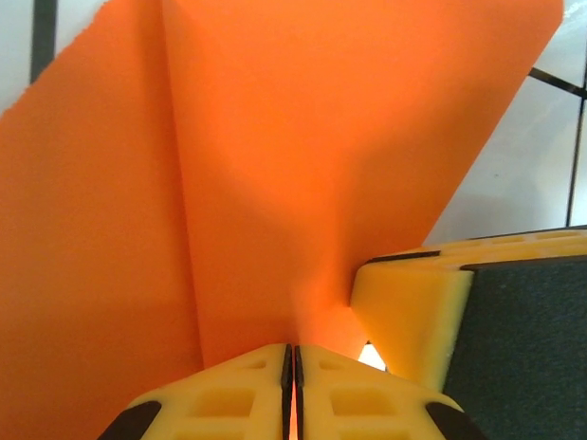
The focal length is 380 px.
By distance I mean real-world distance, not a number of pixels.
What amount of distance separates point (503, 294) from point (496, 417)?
0.03 metres

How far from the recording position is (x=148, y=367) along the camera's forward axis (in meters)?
0.08

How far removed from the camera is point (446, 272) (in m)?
0.08

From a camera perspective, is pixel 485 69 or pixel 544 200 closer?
pixel 485 69

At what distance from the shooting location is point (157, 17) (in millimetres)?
80

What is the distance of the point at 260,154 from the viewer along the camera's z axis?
0.305 ft

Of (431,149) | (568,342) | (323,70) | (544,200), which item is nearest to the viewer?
(568,342)

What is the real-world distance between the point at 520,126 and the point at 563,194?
0.04 meters

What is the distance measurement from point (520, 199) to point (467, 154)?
39 mm

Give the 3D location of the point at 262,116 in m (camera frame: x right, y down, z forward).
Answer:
(-0.008, -0.026, 0.093)

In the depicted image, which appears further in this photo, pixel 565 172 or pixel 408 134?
pixel 565 172

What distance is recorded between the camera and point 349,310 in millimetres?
110

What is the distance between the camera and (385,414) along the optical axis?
6.6 centimetres

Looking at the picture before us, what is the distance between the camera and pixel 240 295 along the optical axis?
93mm

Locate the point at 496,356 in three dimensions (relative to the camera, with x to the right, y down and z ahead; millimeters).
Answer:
(40, 27, 74)

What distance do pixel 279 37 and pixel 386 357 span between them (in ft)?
0.28

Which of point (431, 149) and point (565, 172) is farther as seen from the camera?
point (565, 172)

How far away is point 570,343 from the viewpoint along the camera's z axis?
6.8 centimetres

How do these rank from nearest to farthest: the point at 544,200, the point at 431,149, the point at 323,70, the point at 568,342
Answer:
the point at 568,342 → the point at 323,70 → the point at 431,149 → the point at 544,200

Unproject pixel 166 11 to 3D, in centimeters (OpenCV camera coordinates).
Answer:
(-2.7, -4.5, 8.0)

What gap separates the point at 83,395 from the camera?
7.8 centimetres

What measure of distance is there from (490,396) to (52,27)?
0.11 meters

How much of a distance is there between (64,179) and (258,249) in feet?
0.15
